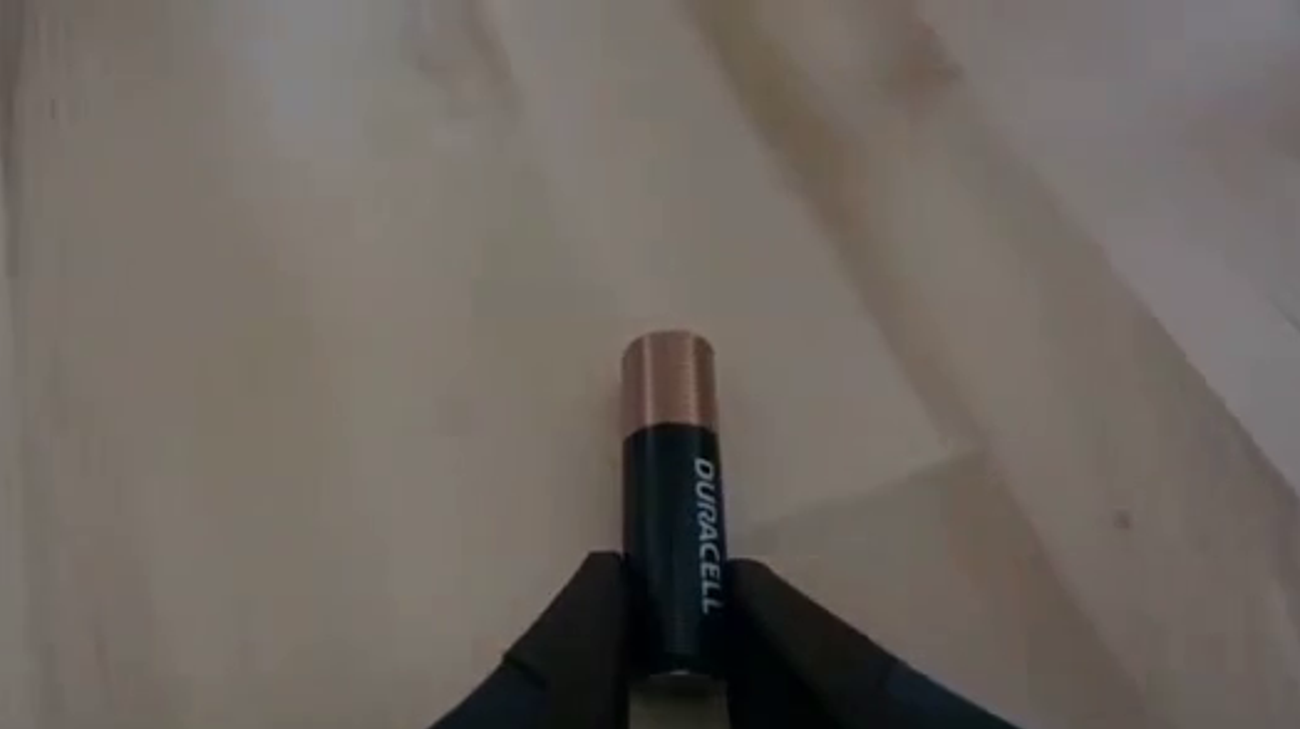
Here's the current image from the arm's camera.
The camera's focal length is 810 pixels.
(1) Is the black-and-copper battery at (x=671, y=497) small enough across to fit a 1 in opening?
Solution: Yep.
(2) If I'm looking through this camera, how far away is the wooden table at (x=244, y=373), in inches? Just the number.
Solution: 4.7
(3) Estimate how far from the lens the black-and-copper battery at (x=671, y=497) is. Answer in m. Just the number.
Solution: 0.104
